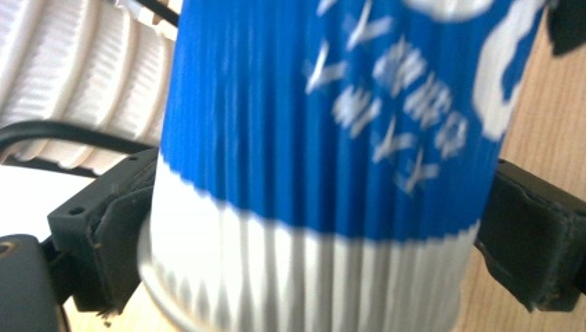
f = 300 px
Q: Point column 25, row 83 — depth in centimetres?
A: 9.7
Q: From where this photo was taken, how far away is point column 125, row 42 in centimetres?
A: 11.6
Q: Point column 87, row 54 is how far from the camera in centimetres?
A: 10.6
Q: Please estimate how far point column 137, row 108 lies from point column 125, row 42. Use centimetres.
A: 2.6
